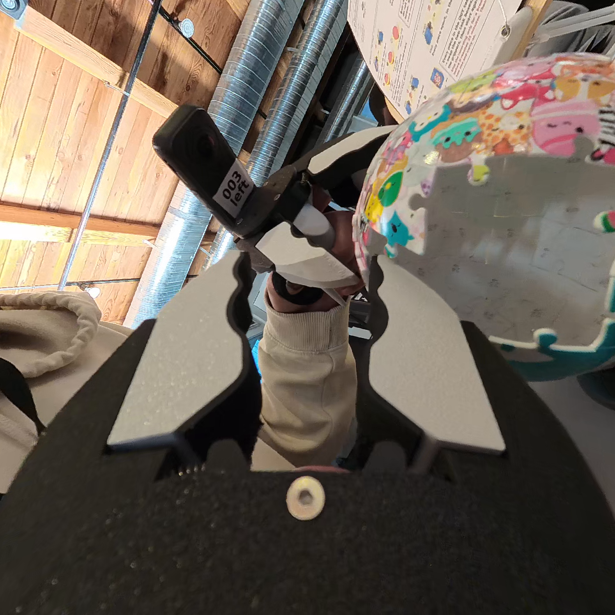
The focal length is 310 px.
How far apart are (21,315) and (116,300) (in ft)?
12.751

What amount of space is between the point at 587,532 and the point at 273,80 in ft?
15.506

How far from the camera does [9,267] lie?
8.310 ft

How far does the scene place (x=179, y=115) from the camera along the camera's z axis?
0.654 ft

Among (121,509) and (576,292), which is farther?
(576,292)

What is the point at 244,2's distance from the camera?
8.526ft

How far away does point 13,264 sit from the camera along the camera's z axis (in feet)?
8.363

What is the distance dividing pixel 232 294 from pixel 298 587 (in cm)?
7.2

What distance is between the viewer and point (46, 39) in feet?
5.591

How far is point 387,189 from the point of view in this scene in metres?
0.110

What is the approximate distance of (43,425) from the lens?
0.237 m

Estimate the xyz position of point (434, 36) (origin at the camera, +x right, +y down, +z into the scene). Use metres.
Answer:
(0.185, -0.395, 0.416)

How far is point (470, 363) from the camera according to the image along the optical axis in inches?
3.09

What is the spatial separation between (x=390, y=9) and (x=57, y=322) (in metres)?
0.652

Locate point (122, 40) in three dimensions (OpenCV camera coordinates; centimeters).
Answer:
(-141.7, -206.8, 223.3)

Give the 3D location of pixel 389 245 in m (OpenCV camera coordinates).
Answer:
(0.031, -0.024, 0.114)

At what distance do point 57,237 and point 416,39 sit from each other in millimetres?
2871

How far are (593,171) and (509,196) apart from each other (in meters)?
0.019

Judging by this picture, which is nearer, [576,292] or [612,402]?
[576,292]

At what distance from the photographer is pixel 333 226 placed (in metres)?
0.243

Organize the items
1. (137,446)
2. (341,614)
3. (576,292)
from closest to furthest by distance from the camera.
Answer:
1. (341,614)
2. (137,446)
3. (576,292)

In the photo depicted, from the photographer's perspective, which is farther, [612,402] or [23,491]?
[612,402]

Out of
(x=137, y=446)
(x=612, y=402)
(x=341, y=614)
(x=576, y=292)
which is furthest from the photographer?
(x=612, y=402)
